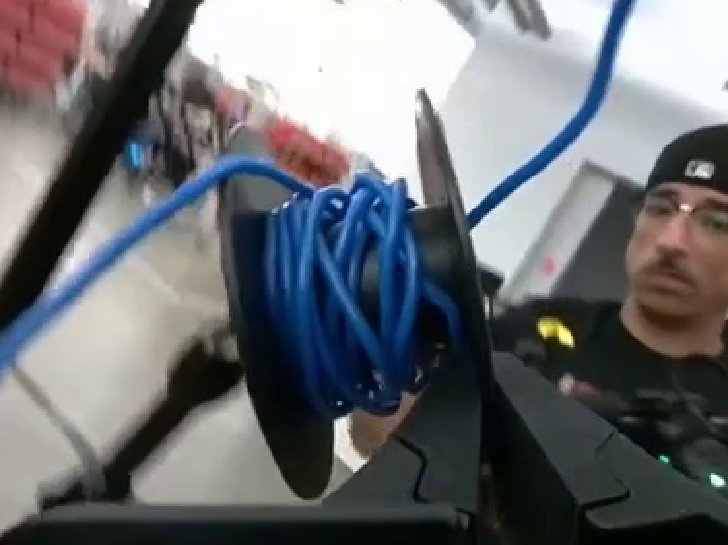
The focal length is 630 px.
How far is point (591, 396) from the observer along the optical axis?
684 mm

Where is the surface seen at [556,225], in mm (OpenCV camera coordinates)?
(1052, -255, 3357)

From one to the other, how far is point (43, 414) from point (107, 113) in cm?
249.5

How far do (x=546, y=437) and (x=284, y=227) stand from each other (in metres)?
0.059

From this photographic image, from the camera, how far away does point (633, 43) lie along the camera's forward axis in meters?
3.200

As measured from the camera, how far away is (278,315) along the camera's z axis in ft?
0.353

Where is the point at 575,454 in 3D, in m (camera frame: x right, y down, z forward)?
(0.023, 0.020, 0.066)

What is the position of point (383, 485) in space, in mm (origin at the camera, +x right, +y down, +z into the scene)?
(2, 21, 62)

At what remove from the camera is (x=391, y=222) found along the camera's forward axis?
0.103 meters

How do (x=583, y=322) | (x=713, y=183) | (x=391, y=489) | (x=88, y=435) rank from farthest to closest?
(x=88, y=435) > (x=583, y=322) > (x=713, y=183) > (x=391, y=489)

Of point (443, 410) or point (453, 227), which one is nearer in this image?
point (443, 410)

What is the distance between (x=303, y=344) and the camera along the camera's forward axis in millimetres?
104

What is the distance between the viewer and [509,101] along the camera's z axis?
137.57 inches

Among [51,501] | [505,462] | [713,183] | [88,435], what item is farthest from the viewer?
[88,435]

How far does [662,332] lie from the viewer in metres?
0.705

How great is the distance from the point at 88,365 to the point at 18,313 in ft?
9.269

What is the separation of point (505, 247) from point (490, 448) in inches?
135.10

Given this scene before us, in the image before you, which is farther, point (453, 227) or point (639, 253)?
point (639, 253)

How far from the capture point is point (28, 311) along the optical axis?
61.9cm

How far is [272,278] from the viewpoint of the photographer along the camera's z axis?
10.8 cm

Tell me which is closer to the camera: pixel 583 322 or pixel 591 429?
pixel 591 429

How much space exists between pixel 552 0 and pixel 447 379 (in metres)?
3.820

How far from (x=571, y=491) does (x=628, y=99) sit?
3.540 metres
